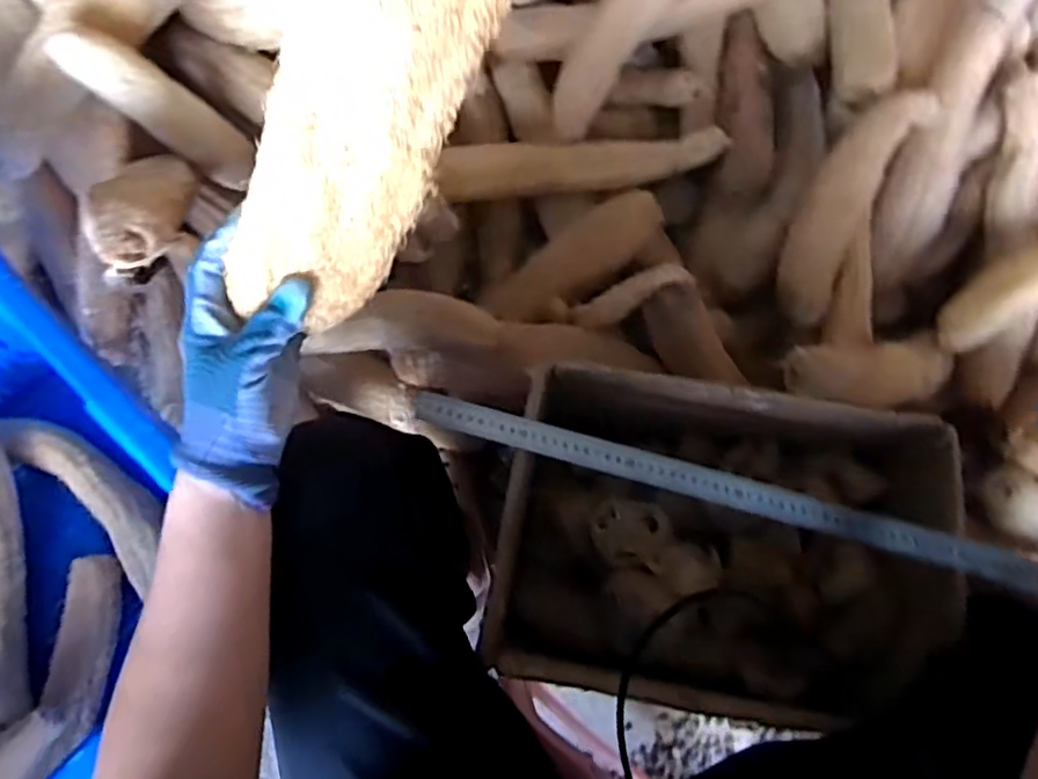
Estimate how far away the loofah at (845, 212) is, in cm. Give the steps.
Edge pixels: (922, 90), (787, 317)
True size: about 30.4 cm
Apparent size = sqrt((922 - 787)^2 + (317 - 90)^2) = 264 px
Focal length: about 690 px
Depth = focal length * true size / apparent size = 690 * 30.4 / 264 = 79.5 cm
